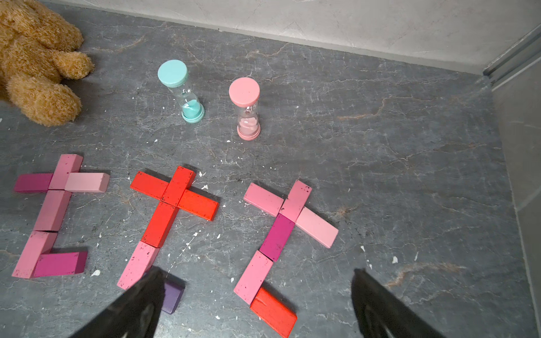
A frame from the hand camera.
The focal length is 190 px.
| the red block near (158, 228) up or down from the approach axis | down |
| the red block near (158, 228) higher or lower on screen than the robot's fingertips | higher |
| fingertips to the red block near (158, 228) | 252 millimetres |
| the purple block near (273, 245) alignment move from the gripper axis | 17 millimetres to the right, 131 millimetres down |
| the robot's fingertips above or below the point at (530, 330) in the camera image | above |
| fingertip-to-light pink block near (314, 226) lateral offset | 80 millimetres to the right |
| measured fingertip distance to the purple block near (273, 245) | 193 millimetres |
